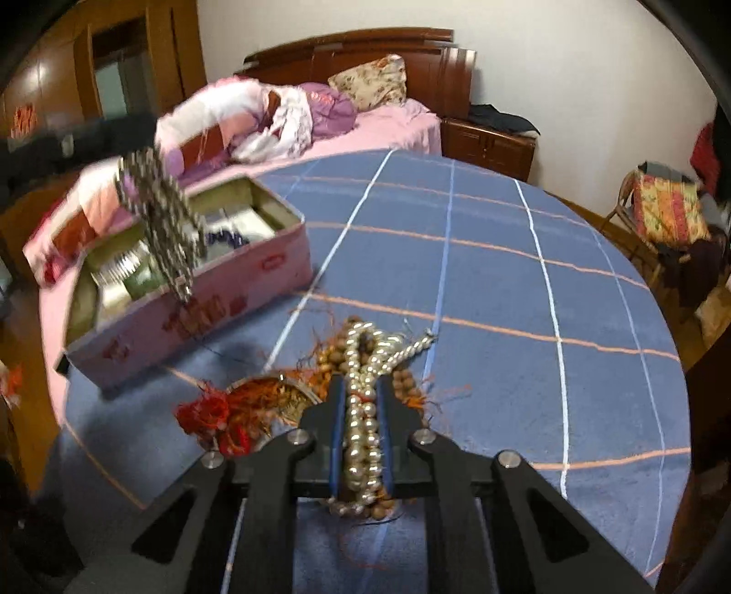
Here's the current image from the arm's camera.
By my estimate, the surface at <175, 227> is 106 millimeters from the camera.
Of the surface at <503, 274> and the surface at <154, 437>, the lower depth value goes to the surface at <154, 437>.
For the surface at <184, 455> versus the surface at <328, 106>, the deeper object is the surface at <328, 106>.
The surface at <328, 106> lies at a distance from the surface at <184, 455> of about 1224 millimeters.
The z-distance from the camera to the surface at <311, 348> is 170 millimeters.
The depth of the surface at <551, 452> is 112 millimeters.
